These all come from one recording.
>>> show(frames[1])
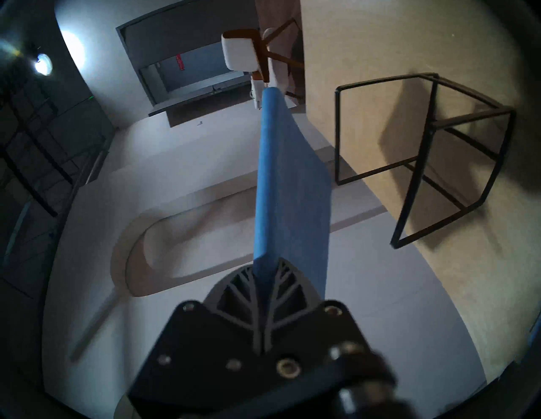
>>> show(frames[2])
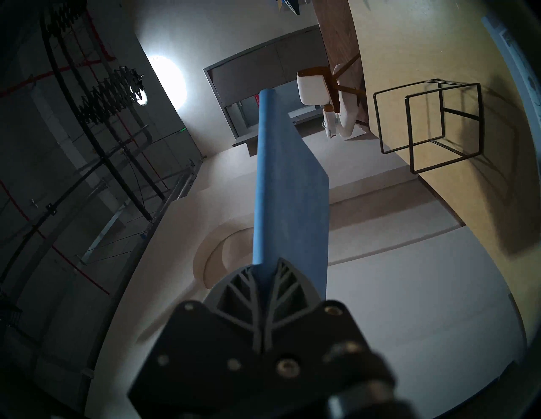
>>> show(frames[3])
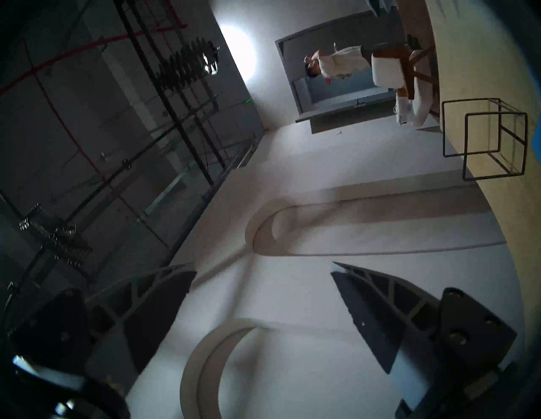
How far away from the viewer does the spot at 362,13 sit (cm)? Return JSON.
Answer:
{"result_cm": 252.0}
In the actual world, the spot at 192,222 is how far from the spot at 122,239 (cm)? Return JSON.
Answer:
{"result_cm": 85.9}
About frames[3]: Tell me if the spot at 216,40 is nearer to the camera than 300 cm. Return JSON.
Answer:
{"result": false}
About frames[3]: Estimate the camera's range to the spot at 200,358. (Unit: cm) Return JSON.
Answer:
{"result_cm": 133.3}
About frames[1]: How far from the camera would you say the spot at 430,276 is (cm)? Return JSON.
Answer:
{"result_cm": 100.3}
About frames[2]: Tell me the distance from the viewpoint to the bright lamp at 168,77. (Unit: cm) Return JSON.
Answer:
{"result_cm": 343.4}
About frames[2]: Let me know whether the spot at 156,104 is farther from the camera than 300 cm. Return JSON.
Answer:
{"result": true}
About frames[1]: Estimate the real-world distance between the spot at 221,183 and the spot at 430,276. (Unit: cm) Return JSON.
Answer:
{"result_cm": 161.2}
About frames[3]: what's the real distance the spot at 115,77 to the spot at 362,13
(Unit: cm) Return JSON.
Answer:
{"result_cm": 374.9}
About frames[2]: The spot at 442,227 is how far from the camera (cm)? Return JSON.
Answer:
{"result_cm": 135.2}
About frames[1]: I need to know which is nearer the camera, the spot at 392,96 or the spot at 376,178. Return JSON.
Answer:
{"result": "spot at 392,96"}
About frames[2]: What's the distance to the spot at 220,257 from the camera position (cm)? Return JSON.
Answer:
{"result_cm": 204.3}
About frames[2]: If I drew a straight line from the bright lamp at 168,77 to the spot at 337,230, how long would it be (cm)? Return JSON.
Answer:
{"result_cm": 390.6}
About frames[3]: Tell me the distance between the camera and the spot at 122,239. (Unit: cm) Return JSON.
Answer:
{"result_cm": 190.8}
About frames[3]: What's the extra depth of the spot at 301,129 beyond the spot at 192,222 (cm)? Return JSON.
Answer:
{"result_cm": 142.0}
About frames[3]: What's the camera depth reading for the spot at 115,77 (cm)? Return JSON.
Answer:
{"result_cm": 236.8}
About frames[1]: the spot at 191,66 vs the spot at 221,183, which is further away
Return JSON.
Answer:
{"result": "spot at 191,66"}
